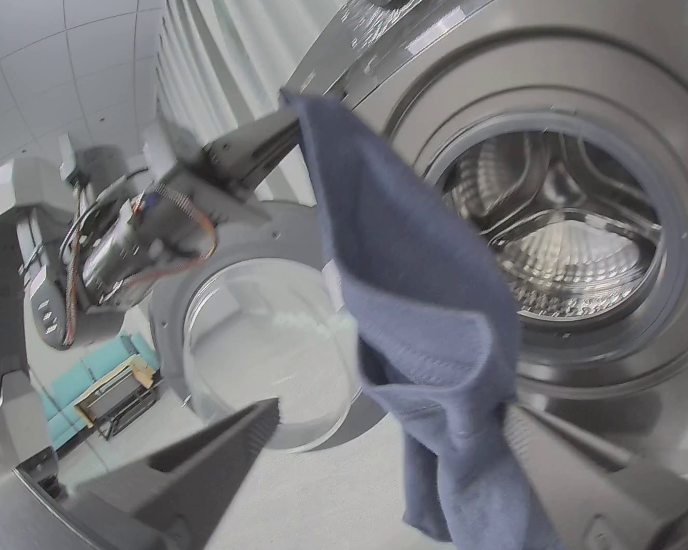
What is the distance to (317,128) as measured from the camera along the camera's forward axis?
0.139 m

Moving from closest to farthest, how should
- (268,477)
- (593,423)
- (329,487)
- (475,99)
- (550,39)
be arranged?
(550,39) < (475,99) < (593,423) < (329,487) < (268,477)

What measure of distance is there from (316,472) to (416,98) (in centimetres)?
92.1

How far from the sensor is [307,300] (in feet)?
1.305

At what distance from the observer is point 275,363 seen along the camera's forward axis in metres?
0.425

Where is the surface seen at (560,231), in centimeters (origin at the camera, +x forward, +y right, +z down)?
(44.2, 44.1, -8.7)

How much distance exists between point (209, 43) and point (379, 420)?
6.437ft

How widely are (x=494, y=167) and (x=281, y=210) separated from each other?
1.448 ft

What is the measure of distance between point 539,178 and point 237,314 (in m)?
0.580

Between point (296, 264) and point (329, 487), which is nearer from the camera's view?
point (296, 264)

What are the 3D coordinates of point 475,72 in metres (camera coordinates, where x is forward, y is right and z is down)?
(0.196, 0.119, -0.192)

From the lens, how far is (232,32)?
3.627ft

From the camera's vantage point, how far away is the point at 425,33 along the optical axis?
0.643 ft

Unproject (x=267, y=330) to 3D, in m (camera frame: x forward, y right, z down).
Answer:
(0.409, -0.118, 0.085)

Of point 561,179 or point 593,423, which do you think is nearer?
point 593,423

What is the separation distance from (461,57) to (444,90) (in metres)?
0.040

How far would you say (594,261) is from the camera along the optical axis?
40.4cm

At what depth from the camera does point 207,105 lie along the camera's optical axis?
147.4 centimetres

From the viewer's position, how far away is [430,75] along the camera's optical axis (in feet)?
0.737

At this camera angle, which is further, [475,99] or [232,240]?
[232,240]

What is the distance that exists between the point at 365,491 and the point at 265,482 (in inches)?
15.16

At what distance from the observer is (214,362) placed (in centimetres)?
41.2

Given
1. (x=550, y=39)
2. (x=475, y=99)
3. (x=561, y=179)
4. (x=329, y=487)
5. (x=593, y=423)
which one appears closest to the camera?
(x=550, y=39)
